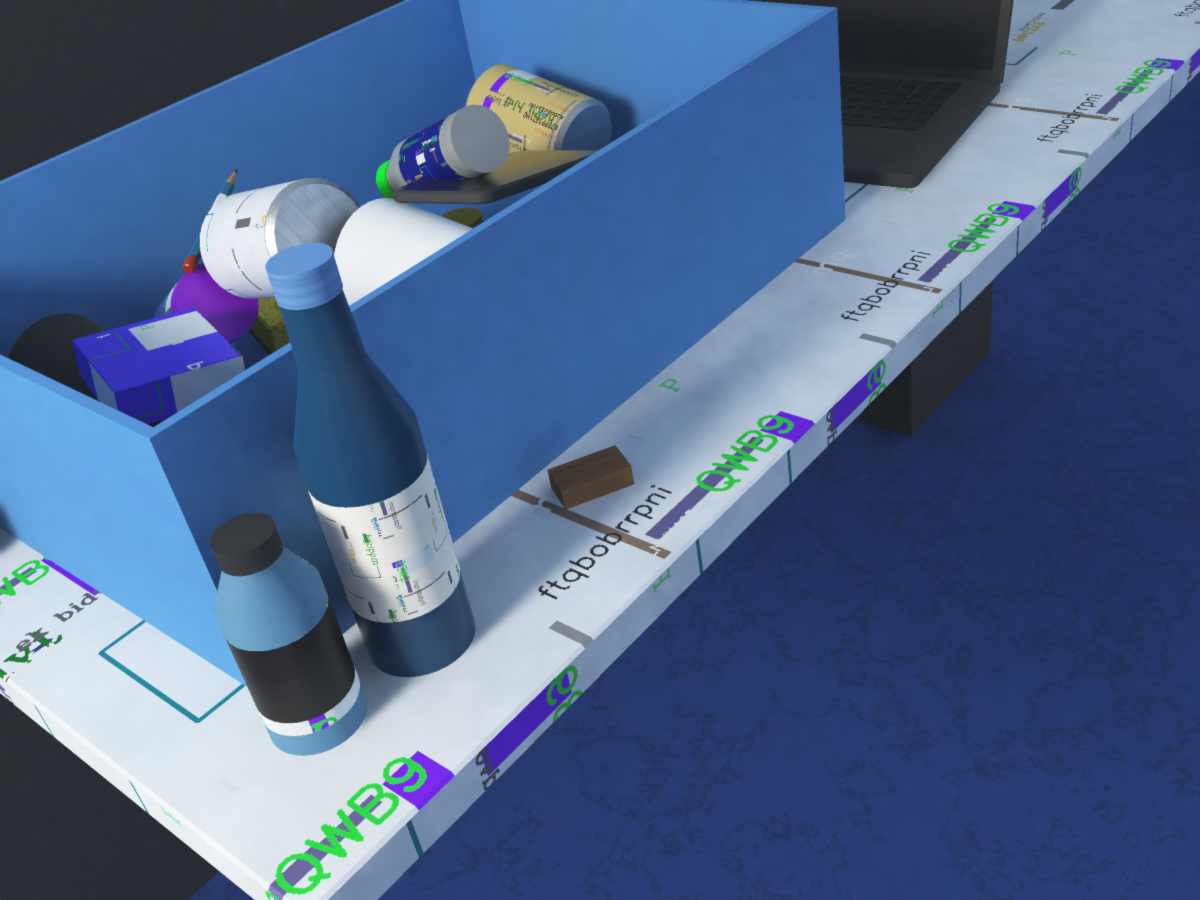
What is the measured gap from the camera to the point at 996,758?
1.62 metres

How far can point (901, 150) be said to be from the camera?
106.1cm

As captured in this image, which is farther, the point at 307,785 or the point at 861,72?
the point at 861,72

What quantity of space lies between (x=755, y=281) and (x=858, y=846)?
90.6cm

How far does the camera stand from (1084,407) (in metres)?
2.20

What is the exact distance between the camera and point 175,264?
0.99 meters

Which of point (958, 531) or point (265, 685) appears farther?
point (958, 531)

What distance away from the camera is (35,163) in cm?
120.9

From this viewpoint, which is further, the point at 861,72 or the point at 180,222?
the point at 861,72

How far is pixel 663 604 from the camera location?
2.298 feet

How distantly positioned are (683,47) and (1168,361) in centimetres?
161.4

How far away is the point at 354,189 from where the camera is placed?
3.621 ft

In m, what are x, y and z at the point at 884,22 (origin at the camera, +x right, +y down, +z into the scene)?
(0.275, -0.414, 1.196)

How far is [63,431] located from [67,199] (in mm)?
345

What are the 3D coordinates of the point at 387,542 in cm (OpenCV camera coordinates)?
(-10.3, 4.5, 59.8)

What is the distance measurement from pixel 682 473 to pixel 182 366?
12.44 inches

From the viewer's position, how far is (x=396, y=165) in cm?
84.7
